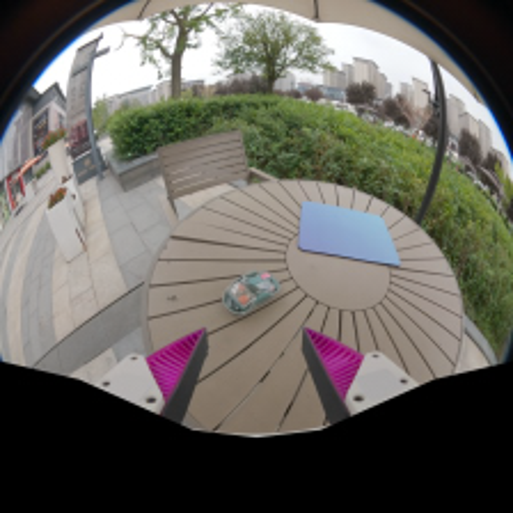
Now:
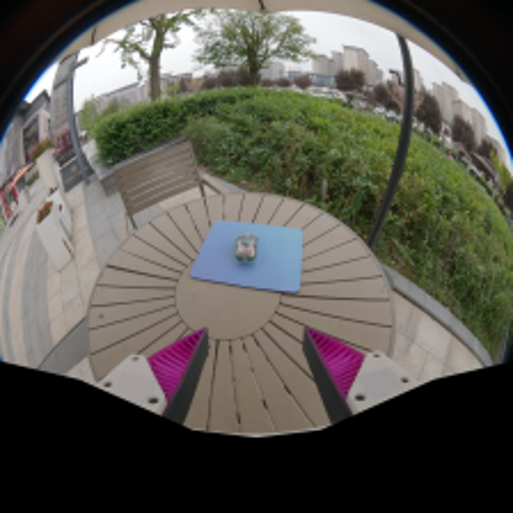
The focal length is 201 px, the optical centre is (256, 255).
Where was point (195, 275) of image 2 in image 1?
[306, 248]
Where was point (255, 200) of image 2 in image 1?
[329, 188]
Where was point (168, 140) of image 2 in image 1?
[190, 141]
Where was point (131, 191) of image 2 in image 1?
[176, 173]
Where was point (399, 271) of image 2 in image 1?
hidden
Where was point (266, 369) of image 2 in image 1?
[399, 333]
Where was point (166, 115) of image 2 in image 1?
[189, 115]
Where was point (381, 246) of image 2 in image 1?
hidden
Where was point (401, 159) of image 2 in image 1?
[438, 167]
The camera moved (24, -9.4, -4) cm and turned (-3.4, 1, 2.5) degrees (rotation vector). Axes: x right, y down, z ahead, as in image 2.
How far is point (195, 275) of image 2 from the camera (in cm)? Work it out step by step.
Same point in image 1: (306, 248)
Lens distortion: small
Corrected for the turn = (306, 248) rotated by (3.4, -1, -2.5) degrees = (302, 234)
Parallax in x = 302 − 195 = 107 px
Pixels from centre = 302 − 256 = 46 px
Depth = (focal length × move right − pixels from centre × move ahead) / parallax = (201 × 24 − 46 × (-4)) / 107 = (4824 − (-184)) / 107 = 5008 / 107 = 46.8 cm
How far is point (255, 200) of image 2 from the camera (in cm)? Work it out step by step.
Same point in image 1: (329, 188)
Lens distortion: too large to triangulate
Depth by eye ≈ 67.6 cm
